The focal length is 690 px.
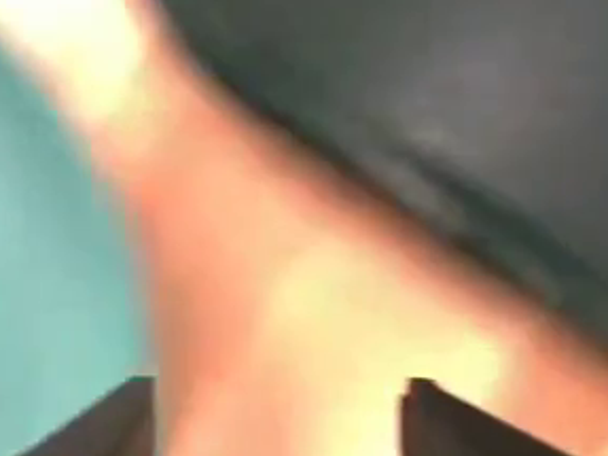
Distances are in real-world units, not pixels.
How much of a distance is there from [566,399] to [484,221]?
0.06m

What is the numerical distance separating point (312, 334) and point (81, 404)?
0.07 meters

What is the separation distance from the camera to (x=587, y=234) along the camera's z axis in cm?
19.9

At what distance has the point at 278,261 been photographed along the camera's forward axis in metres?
0.19

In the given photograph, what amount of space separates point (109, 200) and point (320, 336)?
0.233 ft

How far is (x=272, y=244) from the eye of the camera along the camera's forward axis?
19.4 cm

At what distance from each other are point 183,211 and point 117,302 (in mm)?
32

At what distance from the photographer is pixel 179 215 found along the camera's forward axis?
193mm

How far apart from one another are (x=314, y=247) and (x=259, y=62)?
0.176 feet

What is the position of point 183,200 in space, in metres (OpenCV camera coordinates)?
(-0.034, -0.008, 0.193)

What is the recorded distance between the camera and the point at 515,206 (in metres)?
0.20

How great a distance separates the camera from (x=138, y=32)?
195 millimetres

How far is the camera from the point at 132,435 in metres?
0.08

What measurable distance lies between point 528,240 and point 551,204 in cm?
1.2

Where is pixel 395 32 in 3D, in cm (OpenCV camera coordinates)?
(2.4, -5.3, 19.9)

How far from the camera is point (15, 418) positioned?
0.613 feet

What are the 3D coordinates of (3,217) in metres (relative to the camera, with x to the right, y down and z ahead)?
(-0.086, -0.003, 0.190)

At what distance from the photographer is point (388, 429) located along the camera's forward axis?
193mm
